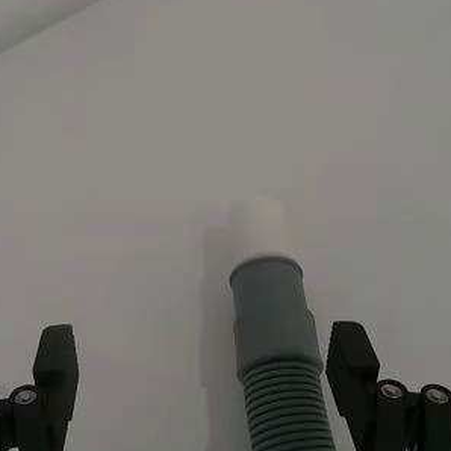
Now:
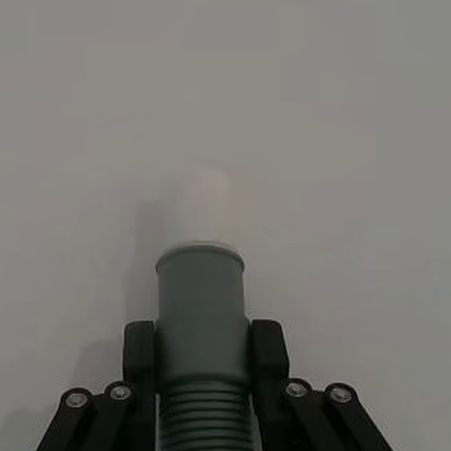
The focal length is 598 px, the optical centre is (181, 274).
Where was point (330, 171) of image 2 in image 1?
[347, 205]
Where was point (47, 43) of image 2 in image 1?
[108, 102]
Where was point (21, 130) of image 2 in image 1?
[87, 172]
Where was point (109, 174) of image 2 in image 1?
[161, 207]
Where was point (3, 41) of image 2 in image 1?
[72, 101]
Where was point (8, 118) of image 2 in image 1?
[76, 162]
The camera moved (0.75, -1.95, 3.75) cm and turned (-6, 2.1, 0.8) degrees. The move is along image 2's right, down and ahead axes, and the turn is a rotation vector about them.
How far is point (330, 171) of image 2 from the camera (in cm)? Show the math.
In image 1: (347, 205)
Lens distortion: small
Corrected for the turn = (347, 205) rotated by (6, -2.1, -0.8) degrees = (325, 139)
Shift in y = 139 - 171 = -32 px
Pixels from centre = 139 - 274 = -135 px
Depth = (focal length × move down - pixels from centre × move ahead) / shift = (598 × (-1.95) - (-135) × 3.75) / (-32) = (-1166.1 - (-506.25)) / (-32) = -659.85 / (-32) = 20.6 cm
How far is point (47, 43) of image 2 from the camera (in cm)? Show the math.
In image 1: (108, 102)
Lens distortion: small
Corrected for the turn = (108, 102) rotated by (6, -2.1, -0.8) degrees = (80, 32)
Shift in x = 80 - 47 = 33 px
Pixels from centre = 80 - 181 = -101 px
Depth = (focal length × move right - pixels from centre × move ahead) / shift = (598 × 0.75 - (-101) × 3.75) / 33 = (448.5 - (-378.75)) / 33 = 827.25 / 33 = 25.1 cm
